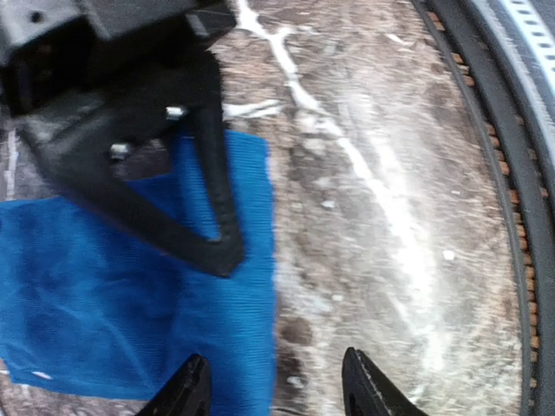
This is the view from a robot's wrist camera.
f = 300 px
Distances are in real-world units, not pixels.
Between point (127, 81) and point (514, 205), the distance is 198 mm.
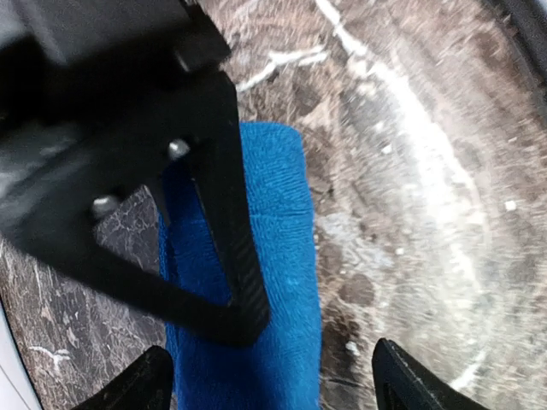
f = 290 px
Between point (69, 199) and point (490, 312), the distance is 167 mm.
